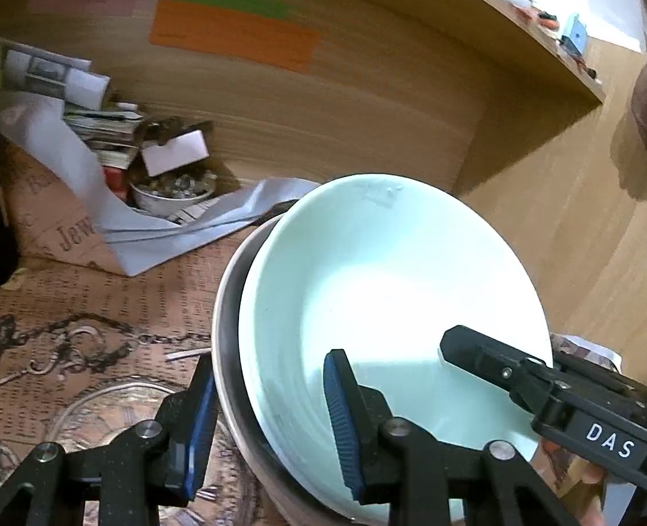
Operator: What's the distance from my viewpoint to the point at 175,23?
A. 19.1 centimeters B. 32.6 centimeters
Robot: B.
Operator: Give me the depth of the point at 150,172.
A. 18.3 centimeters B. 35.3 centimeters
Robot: B.
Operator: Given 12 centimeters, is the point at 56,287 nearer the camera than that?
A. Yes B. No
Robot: B.
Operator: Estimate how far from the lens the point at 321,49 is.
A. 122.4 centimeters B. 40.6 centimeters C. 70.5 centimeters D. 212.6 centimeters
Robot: B.
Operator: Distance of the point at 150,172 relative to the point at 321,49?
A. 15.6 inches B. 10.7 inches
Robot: B.
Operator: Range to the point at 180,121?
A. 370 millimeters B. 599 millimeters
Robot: A.
